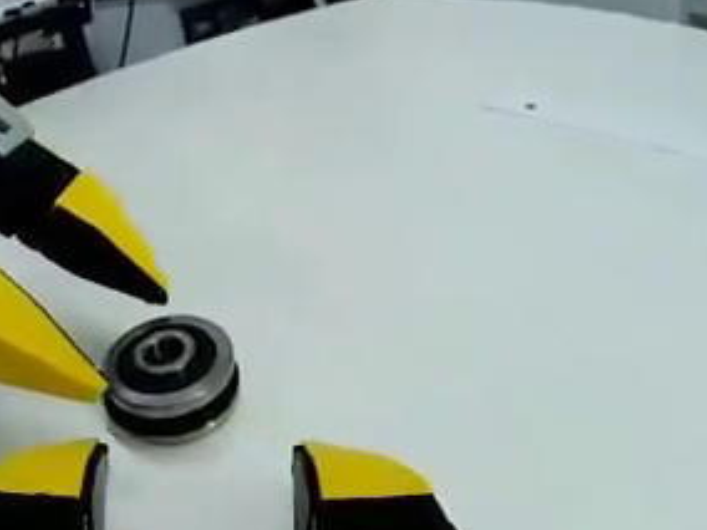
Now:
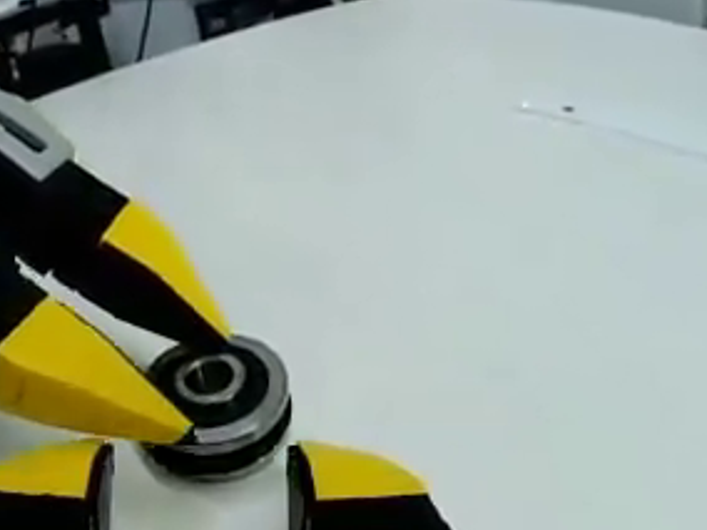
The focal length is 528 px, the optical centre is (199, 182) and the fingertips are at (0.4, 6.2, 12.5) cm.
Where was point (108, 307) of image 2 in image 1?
[67, 266]
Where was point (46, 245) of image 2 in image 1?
[8, 212]
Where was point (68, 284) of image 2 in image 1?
[30, 246]
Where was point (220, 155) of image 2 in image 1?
[195, 154]
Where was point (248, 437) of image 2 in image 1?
[195, 401]
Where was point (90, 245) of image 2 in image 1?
[46, 210]
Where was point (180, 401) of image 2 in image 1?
[135, 371]
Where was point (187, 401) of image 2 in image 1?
[143, 372]
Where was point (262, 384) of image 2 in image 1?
[210, 356]
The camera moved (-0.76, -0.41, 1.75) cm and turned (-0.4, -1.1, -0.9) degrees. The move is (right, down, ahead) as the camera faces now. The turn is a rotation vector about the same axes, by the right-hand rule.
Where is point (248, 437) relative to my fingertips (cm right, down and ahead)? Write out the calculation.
Match in image 1: (195, 401)
Lens distortion: too large to triangulate
Estimated depth ≈ 12.2 cm
Right of the camera ≈ 1.2 cm
Down from the camera ≈ 6.4 cm
From the fingertips = (right, down, depth) - fingertips = (1.2, 6.4, 12.2) - (0.4, 6.2, 12.5) = (0.8, 0.2, -0.3) cm
Would the fingertips close on that exact spot? yes
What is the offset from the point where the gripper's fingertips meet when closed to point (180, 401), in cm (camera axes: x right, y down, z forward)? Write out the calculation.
Match in image 1: (135, 371)
Lens distortion: too large to triangulate
Estimated depth ≈ 13.2 cm
Right of the camera ≈ -0.5 cm
Down from the camera ≈ 5.8 cm
From the fingertips = (right, down, depth) - fingertips = (-0.5, 5.8, 13.2) - (0.4, 6.2, 12.5) = (-0.9, -0.4, 0.7) cm
Would the fingertips close on that exact spot? maybe
